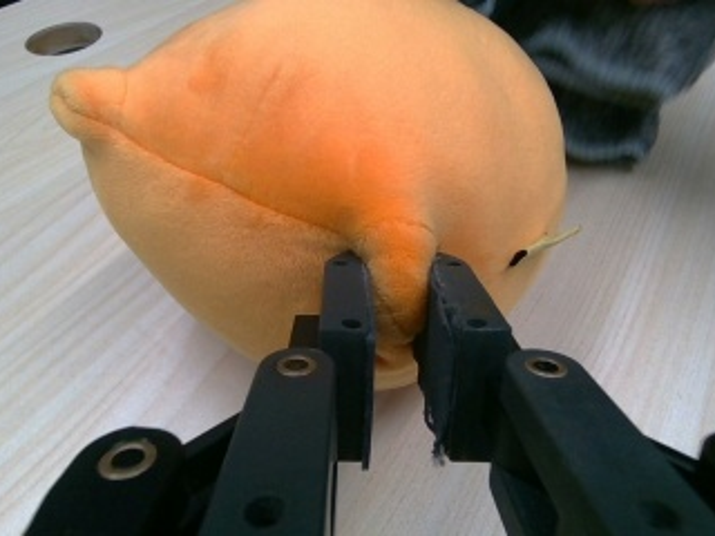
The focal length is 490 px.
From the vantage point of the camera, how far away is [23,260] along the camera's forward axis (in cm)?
20.1

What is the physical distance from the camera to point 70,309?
186 millimetres

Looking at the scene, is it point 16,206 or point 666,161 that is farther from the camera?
point 666,161

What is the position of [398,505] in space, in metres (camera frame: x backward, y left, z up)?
(-0.143, -0.012, -0.070)

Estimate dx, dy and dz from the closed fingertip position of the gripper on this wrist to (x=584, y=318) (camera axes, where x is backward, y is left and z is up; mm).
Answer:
(-73, -79, -12)

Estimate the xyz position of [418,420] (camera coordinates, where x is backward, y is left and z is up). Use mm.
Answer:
(-159, -20, -50)

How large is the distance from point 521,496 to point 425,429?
3.57 inches

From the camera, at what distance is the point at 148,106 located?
100 millimetres

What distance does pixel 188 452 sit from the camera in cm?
6.3

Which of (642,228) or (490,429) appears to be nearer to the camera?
(490,429)

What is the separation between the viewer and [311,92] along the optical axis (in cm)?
9.3

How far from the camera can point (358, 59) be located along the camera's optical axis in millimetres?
94

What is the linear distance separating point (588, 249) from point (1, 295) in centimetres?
24.3

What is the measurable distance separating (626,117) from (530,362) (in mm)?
207

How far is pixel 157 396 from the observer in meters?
0.164

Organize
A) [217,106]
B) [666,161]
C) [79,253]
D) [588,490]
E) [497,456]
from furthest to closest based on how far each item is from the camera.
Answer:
[666,161] > [79,253] > [217,106] > [497,456] > [588,490]

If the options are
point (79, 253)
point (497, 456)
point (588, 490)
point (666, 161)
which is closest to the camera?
point (588, 490)

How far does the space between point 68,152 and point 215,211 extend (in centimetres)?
19.8

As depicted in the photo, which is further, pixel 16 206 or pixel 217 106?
pixel 16 206

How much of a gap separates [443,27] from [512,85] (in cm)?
2.3

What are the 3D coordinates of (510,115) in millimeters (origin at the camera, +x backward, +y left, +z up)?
(-114, -36, 36)

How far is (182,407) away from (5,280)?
3.95 inches

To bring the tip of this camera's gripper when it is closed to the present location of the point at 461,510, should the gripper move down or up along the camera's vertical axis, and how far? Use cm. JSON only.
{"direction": "down", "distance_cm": 6.4}

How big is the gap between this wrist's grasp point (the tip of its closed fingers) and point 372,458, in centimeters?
6.5

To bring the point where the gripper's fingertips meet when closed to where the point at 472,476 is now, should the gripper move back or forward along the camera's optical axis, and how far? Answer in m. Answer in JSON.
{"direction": "forward", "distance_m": 0.035}

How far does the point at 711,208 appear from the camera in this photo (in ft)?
0.741

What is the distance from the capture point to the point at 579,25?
0.633 feet
